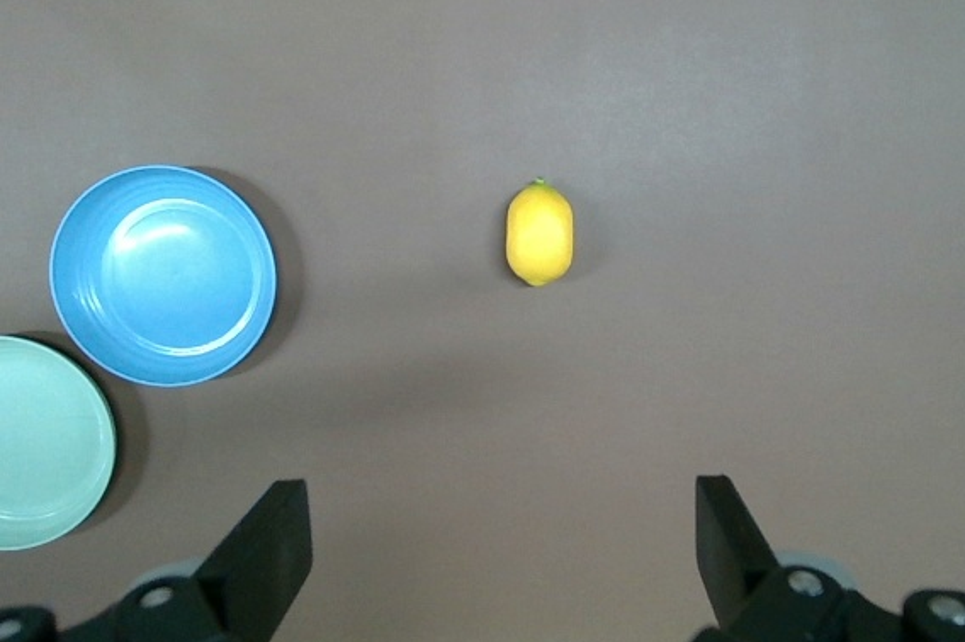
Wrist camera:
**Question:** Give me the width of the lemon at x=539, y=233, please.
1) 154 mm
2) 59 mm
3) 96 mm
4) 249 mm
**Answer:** 2) 59 mm

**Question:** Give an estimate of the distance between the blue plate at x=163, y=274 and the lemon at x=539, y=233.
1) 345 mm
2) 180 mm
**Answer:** 1) 345 mm

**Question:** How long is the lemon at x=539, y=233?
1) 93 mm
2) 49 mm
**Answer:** 1) 93 mm

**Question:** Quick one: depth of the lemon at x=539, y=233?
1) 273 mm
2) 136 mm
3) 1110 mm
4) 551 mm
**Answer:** 4) 551 mm

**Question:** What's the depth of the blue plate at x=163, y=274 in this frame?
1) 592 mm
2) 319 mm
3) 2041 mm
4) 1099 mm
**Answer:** 1) 592 mm

